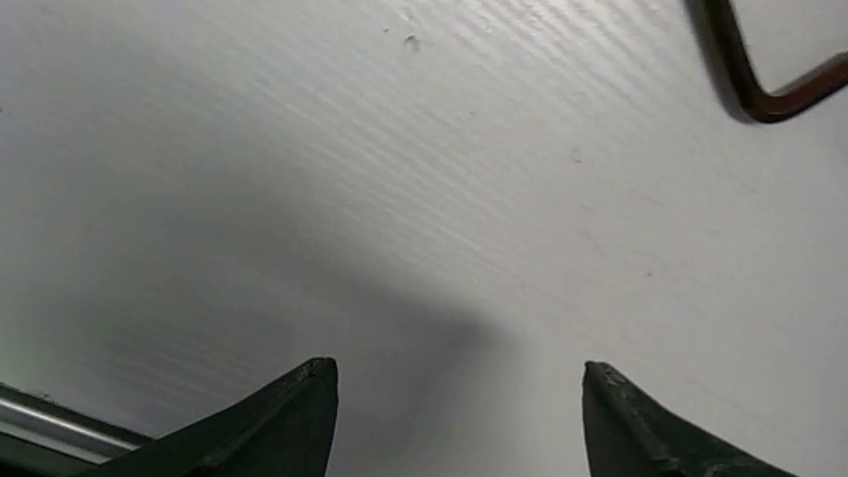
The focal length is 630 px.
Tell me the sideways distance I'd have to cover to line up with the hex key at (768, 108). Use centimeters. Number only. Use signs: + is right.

8.7

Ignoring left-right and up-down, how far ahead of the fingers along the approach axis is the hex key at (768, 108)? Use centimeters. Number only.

7.5

